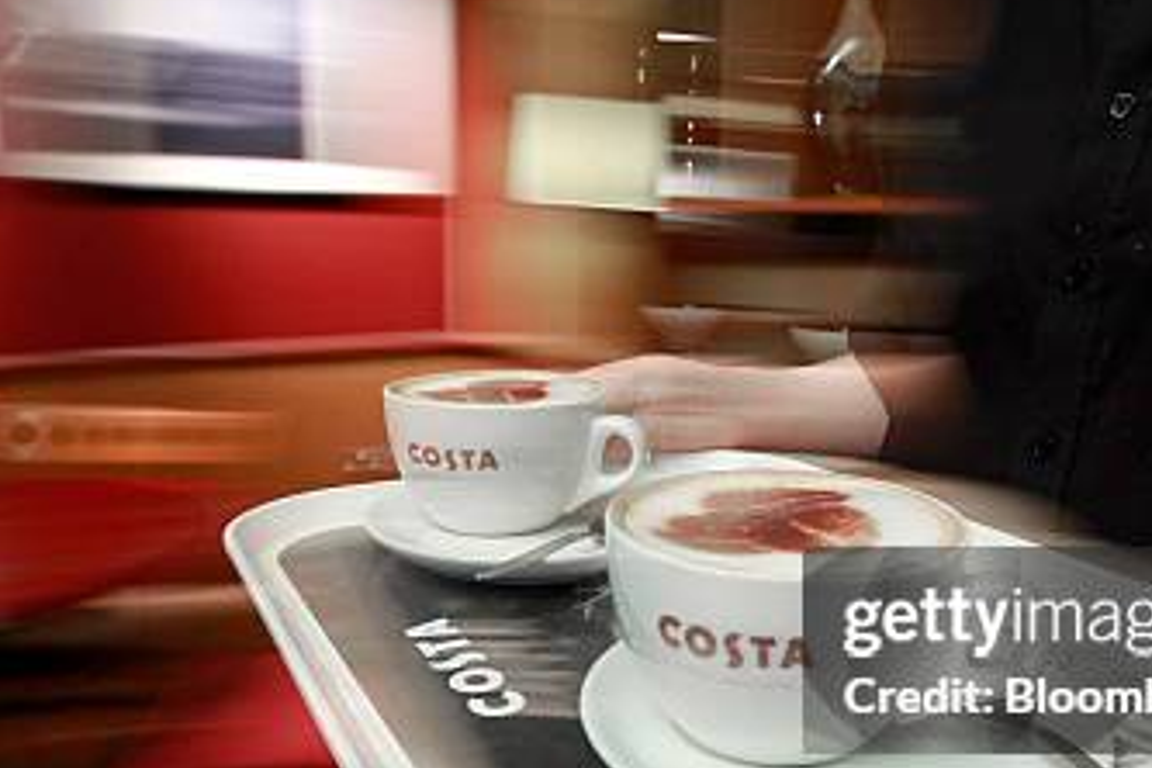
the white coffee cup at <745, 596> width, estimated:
105 mm
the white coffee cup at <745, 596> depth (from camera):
317 mm
